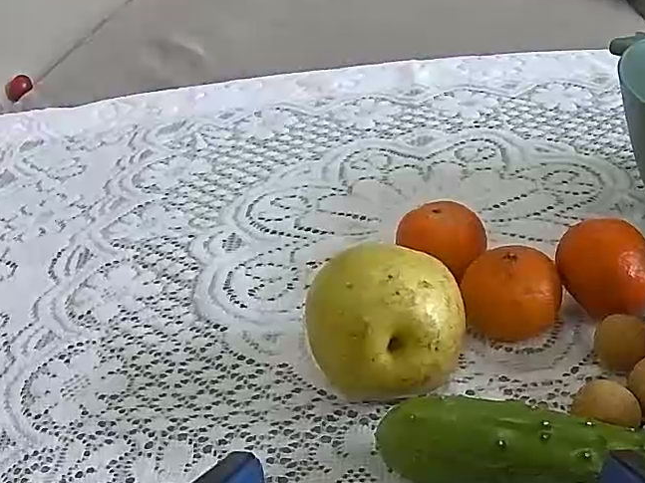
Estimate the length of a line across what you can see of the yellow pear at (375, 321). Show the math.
Actual size ≈ 6.1 cm
Opposite edges: (303, 321), (466, 321)
Size in the image = 466 - 303 = 163 px
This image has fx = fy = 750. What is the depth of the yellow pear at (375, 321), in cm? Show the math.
Depth = focal length × actual size / size in the image = 750 × 6.1 / 163 = 28.1 cm
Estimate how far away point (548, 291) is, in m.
0.314
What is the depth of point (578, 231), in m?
0.324
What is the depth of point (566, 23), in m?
0.734
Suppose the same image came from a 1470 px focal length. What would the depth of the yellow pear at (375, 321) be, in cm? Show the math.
Depth = focal length × actual size / size in the image = 1470 × 6.1 / 163 = 55.0 cm
